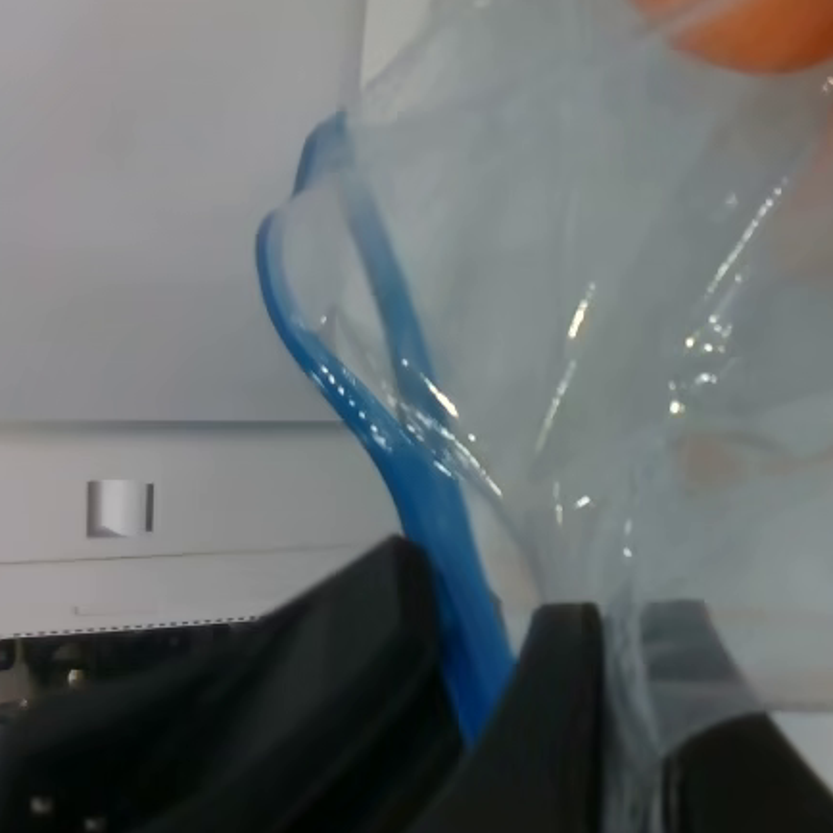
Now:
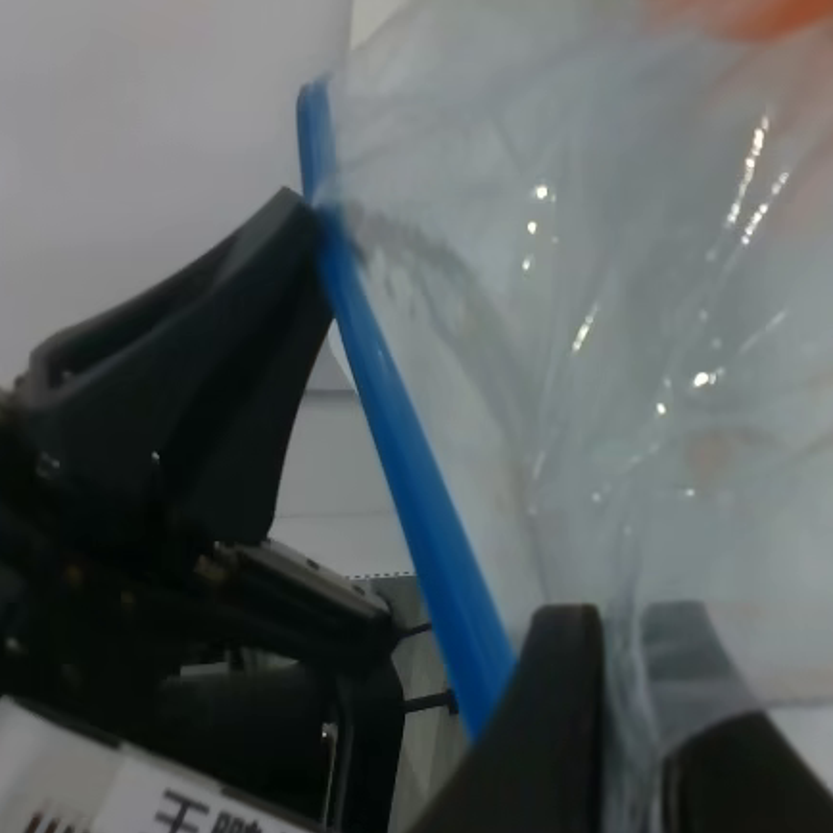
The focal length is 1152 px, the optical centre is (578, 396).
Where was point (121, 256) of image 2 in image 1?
[135, 289]
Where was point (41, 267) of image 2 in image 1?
[56, 301]
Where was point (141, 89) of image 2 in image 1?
[155, 124]
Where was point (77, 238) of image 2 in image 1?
[92, 272]
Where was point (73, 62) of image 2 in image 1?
[89, 98]
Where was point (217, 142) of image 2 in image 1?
[231, 177]
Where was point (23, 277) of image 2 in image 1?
[38, 310]
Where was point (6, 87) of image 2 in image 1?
[22, 123]
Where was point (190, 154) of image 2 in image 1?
[204, 188]
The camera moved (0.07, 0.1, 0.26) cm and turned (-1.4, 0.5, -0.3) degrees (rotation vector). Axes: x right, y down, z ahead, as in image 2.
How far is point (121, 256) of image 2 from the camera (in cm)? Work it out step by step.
In image 1: (135, 289)
Lens distortion: small
Without the rotation = (135, 289) rotated by (1.4, -0.5, 0.3) degrees = (123, 258)
Disparity in x = 123 − 121 = 2 px, too small to triangulate
Depth by eye ≈ 97.7 cm
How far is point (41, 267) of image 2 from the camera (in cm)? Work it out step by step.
In image 1: (56, 301)
Lens distortion: small
Without the rotation = (56, 301) rotated by (1.4, -0.5, 0.3) degrees = (43, 269)
Disparity in x = 43 − 41 = 2 px, too small to triangulate
Depth by eye ≈ 96.7 cm
